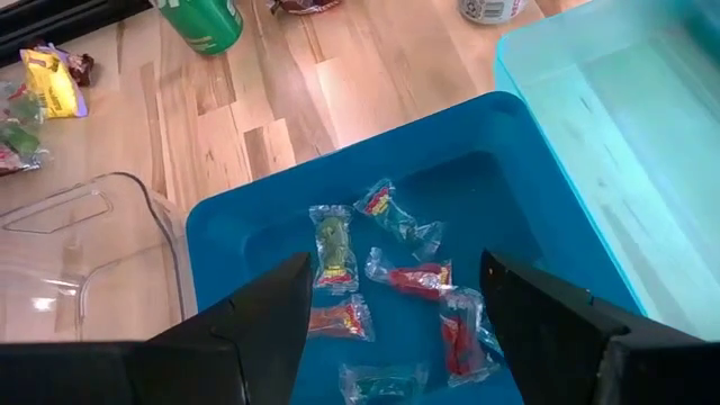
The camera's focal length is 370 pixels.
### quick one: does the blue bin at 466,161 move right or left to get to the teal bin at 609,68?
right

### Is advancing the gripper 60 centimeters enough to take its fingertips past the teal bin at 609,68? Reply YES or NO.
YES.

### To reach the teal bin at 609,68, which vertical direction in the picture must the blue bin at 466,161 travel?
up

